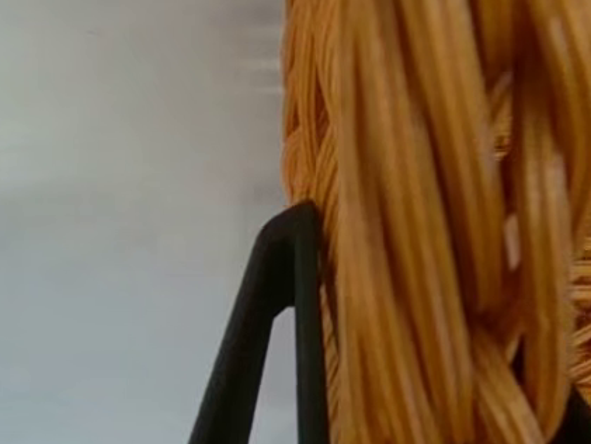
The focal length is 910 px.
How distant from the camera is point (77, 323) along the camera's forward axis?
180mm

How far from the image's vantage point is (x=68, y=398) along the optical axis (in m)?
0.186

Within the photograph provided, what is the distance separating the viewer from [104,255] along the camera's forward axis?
0.573ft

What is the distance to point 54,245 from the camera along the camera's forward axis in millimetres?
170
